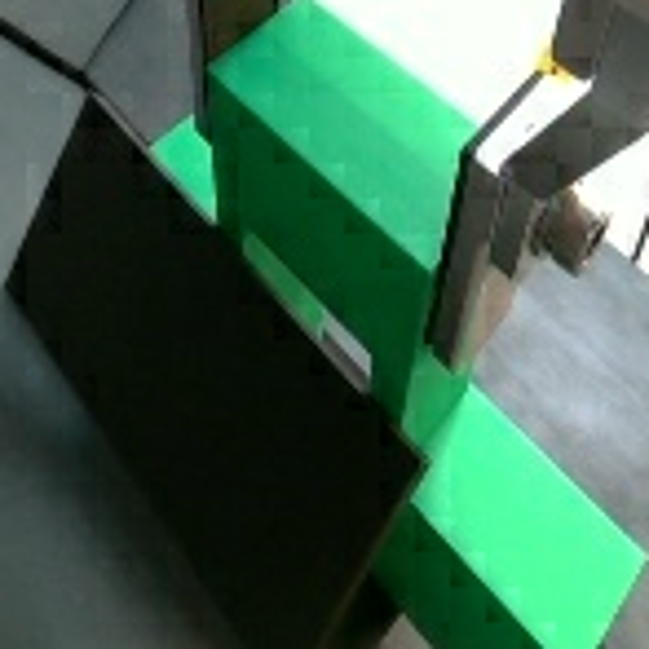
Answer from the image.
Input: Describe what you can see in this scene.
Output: A bright green, blocky object sits near the middle, with a metallic gripper finger against its right side. A large flat black panel covers part of the view in front of it. The surroundings are mostly grey, with a very bright white area at the top.
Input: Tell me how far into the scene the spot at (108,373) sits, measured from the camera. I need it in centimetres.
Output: I'd say 17.4 cm.
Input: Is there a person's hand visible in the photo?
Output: No, there is no hand in view.
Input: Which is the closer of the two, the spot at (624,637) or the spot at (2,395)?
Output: The spot at (2,395).
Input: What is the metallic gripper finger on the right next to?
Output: A green block
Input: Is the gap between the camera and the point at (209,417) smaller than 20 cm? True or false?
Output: True
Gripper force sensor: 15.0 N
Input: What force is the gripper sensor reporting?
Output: 15.0 N
